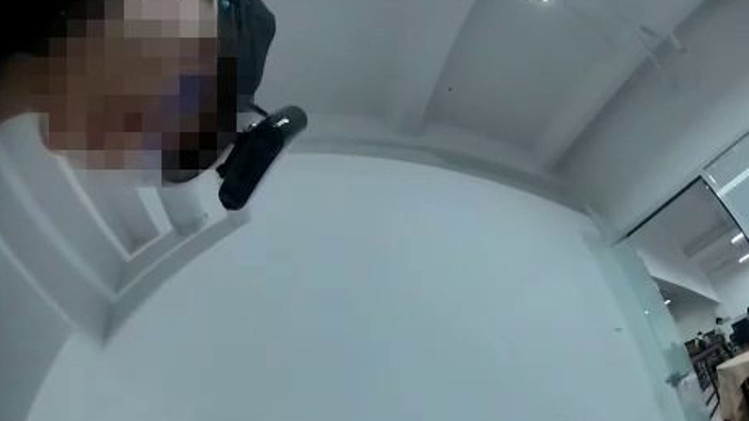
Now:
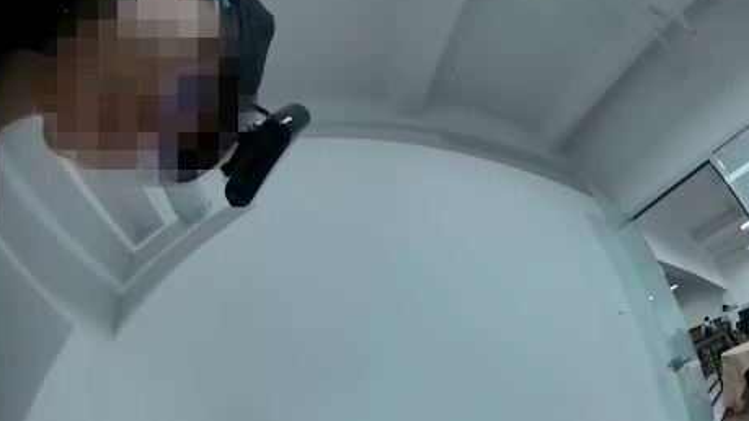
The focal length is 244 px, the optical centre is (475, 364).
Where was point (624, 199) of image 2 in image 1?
[618, 217]
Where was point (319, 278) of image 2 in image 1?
[314, 295]
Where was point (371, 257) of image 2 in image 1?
[368, 274]
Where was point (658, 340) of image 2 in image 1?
[656, 355]
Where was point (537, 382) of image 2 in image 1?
[537, 402]
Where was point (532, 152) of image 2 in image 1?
[527, 172]
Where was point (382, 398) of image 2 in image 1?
[378, 420]
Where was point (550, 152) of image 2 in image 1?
[545, 172]
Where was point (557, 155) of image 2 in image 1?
[551, 175]
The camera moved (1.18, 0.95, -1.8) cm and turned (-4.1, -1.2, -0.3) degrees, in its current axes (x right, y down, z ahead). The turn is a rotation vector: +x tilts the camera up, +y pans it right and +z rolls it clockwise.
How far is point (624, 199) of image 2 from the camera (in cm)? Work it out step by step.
Match in image 1: (618, 217)
Lens distortion: too large to triangulate
Estimated depth ≈ 176.3 cm
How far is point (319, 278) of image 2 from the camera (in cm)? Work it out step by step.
Match in image 1: (314, 295)
Lens distortion: too large to triangulate
Estimated depth ≈ 67.0 cm
